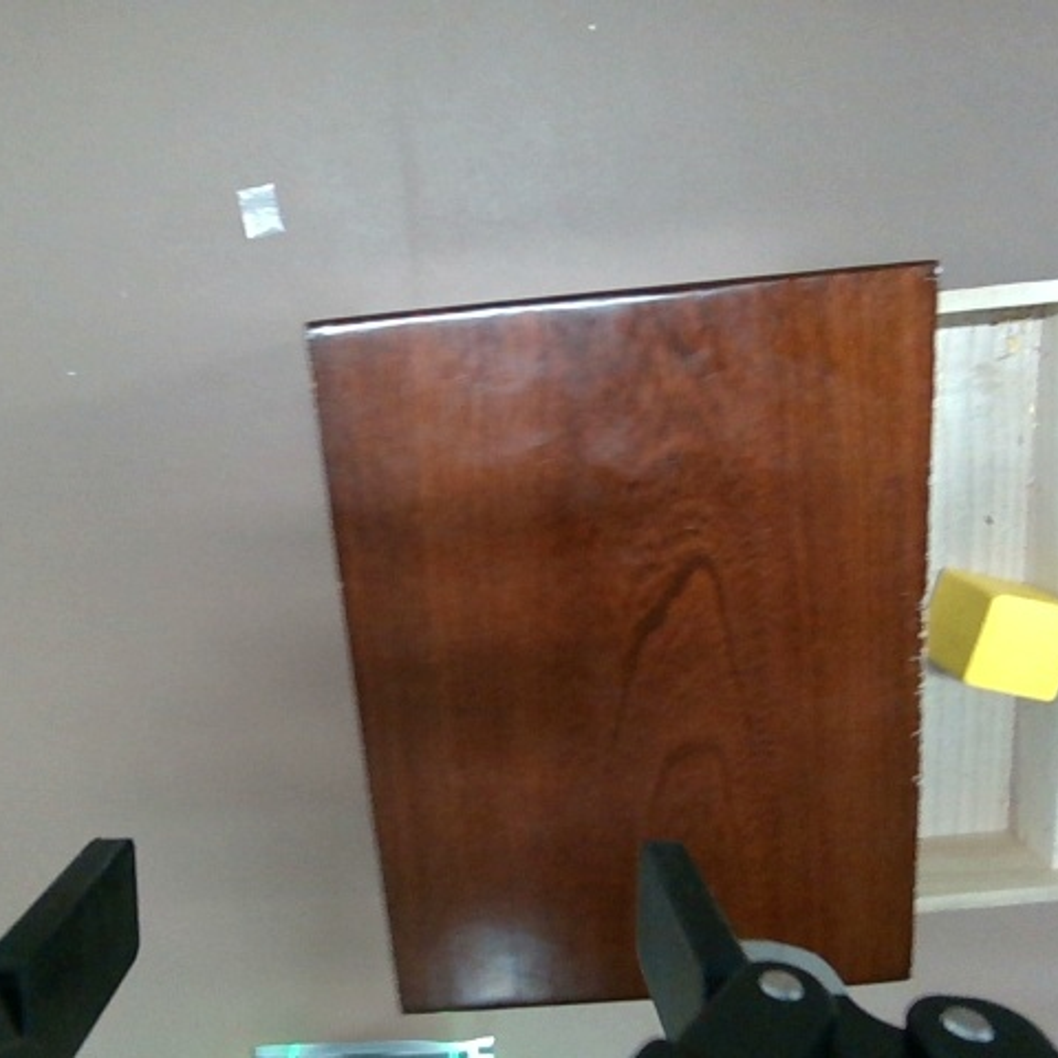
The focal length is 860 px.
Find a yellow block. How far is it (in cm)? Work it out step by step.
Pixel: (1006, 638)
Edges: (986, 689), (1017, 583)
Apparent span = √((1017 − 986)² + (689 − 583)²) = 110 px
Physical span ≈ 5.4 cm
Distance = focal length × physical span ÷ apparent span = 860 × 5.4 ÷ 110 = 42.2 cm
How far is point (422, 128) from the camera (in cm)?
51.8
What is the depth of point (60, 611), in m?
0.605
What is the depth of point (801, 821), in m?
0.397
